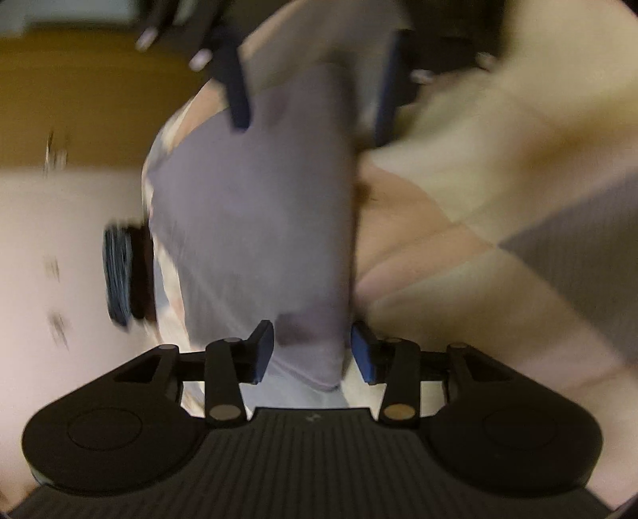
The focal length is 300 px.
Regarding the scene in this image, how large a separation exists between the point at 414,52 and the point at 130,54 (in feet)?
5.658

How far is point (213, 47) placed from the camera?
9.8 centimetres

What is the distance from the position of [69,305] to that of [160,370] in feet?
5.698

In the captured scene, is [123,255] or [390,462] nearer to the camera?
[390,462]

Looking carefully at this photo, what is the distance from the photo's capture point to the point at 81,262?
126.1 centimetres

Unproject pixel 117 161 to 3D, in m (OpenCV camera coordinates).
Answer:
(-0.904, -0.431, 1.116)

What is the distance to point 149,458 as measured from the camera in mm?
41

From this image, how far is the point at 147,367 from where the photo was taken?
0.081 m

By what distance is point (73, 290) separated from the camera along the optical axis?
4.037 ft

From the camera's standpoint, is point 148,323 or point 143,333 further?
point 143,333

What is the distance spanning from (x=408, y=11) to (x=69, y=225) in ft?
5.759

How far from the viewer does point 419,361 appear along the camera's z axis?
0.291 ft

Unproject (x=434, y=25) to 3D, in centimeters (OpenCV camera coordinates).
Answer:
(4.4, -8.2, 7.6)

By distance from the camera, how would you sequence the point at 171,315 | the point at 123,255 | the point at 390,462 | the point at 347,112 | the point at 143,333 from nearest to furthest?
1. the point at 390,462
2. the point at 347,112
3. the point at 171,315
4. the point at 123,255
5. the point at 143,333

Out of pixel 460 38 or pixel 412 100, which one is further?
pixel 412 100

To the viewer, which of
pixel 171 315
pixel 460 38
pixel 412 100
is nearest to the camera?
pixel 460 38

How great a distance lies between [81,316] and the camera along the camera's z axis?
1.263 m

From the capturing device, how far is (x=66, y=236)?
3.919 ft

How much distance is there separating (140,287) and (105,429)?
2.204ft

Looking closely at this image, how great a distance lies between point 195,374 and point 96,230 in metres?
1.677

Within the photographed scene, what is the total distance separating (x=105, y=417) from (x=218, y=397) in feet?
0.099

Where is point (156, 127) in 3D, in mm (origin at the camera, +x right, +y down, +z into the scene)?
(-778, -636, 1240)

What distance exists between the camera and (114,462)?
37 mm
